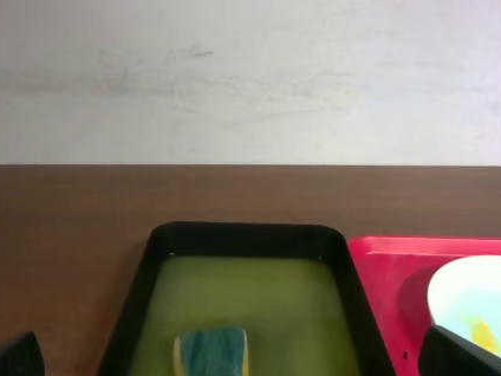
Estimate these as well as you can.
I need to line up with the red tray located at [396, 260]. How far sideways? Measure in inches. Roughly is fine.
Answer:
Right: 7 in.
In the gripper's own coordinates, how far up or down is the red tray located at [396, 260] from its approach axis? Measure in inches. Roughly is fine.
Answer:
Down: 6 in.
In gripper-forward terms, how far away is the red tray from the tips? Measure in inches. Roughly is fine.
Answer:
11 in.
